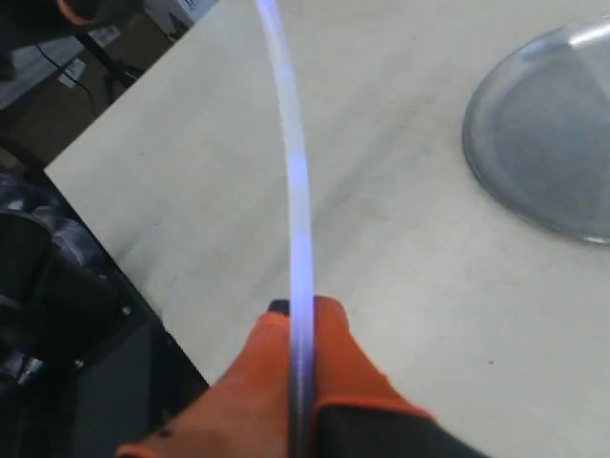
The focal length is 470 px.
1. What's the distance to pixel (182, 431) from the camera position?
6.4 cm
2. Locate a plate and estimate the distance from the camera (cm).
(553, 143), 42.3 cm
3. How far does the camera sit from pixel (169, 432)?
6.4 cm
